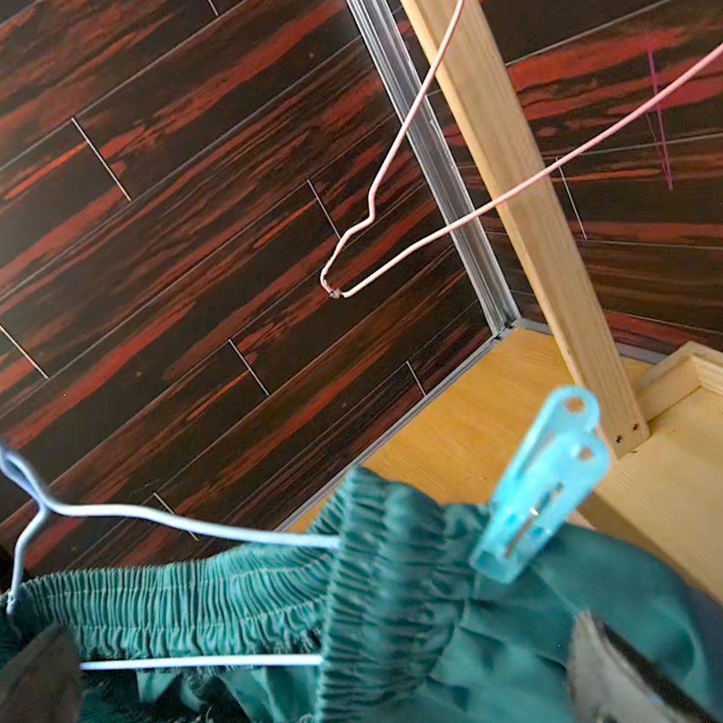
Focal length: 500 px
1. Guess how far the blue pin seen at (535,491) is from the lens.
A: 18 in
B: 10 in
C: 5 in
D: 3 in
C
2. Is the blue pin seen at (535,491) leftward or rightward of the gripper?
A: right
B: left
A
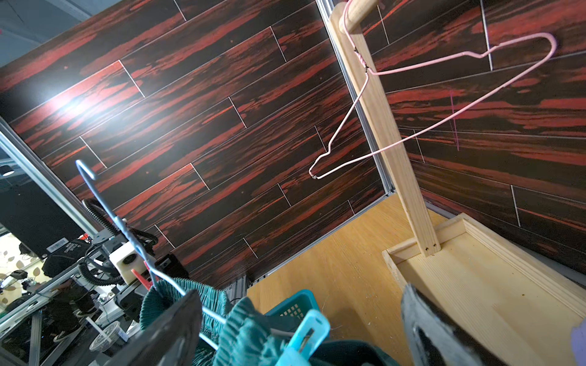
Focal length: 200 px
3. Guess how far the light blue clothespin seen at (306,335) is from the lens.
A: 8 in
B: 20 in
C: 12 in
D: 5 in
D
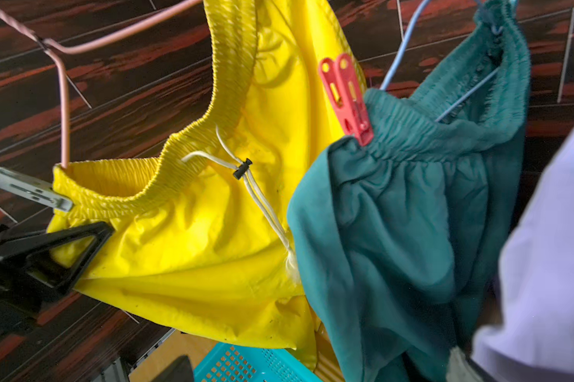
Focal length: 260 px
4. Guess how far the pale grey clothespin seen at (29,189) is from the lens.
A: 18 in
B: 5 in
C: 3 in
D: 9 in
D
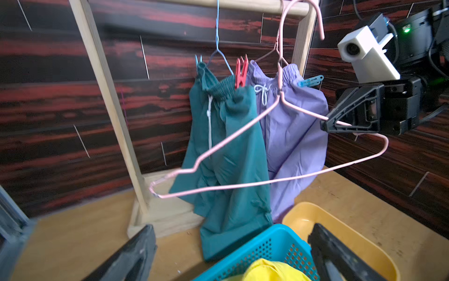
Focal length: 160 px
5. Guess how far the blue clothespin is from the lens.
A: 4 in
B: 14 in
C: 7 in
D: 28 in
B
